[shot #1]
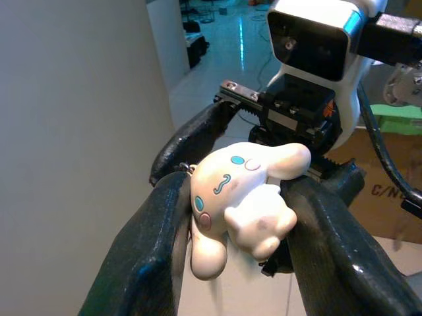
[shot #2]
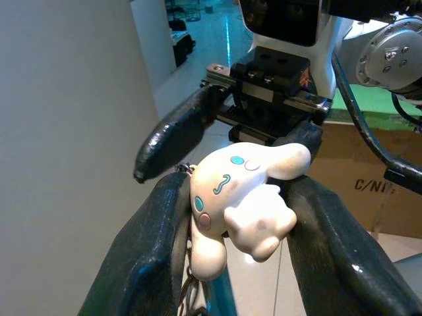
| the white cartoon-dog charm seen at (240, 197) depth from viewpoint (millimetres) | 83 |
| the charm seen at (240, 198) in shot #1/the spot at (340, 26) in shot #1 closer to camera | charm seen at (240, 198) in shot #1 |
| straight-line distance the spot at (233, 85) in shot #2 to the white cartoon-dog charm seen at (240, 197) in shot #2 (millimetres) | 90 |
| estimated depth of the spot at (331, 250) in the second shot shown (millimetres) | 63 |
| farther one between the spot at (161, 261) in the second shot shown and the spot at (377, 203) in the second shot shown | spot at (377, 203) in the second shot shown |
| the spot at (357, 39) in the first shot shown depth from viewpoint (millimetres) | 118 |
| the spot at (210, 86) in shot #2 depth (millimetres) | 160 |
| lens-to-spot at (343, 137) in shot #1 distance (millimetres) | 164 |
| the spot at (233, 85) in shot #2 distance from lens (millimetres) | 155 |
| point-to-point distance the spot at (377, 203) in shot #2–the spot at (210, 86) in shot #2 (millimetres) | 908 |
